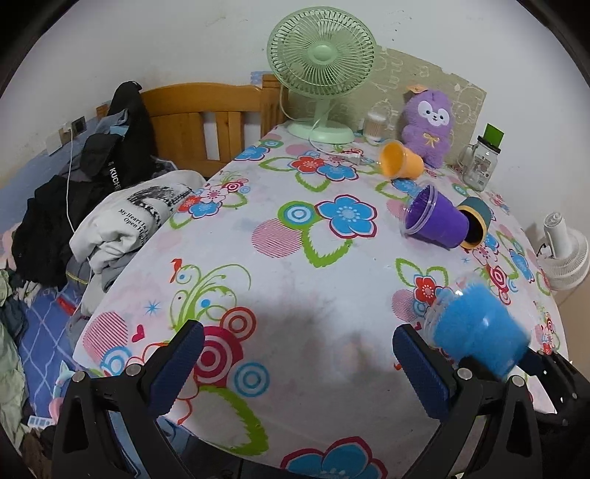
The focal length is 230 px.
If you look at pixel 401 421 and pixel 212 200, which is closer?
pixel 401 421

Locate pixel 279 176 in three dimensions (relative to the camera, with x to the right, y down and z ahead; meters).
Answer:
(-0.028, -0.128, 0.346)

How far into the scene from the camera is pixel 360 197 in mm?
327

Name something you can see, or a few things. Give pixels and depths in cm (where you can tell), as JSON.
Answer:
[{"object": "white fan", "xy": [564, 251]}, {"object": "bed", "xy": [198, 96], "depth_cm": 54.8}, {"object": "floral tablecloth", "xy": [295, 265], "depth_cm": 22.8}]

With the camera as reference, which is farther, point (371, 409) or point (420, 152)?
point (420, 152)

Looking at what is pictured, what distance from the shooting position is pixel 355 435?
0.12 metres

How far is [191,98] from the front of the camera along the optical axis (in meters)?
0.55

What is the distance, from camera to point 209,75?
518 mm

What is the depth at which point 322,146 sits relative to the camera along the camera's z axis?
1.488 ft

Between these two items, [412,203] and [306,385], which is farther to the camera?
[412,203]

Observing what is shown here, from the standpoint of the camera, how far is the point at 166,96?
0.55m

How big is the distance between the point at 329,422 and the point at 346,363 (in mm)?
51

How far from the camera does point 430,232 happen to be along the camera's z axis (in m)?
0.25

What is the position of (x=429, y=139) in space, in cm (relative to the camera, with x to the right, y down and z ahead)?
(32.8, -29.2, 43.8)

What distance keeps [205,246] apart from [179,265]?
0.04m

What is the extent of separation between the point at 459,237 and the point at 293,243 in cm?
21.6

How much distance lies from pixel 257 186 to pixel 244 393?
10.73 inches

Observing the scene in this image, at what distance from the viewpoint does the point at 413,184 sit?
0.39m
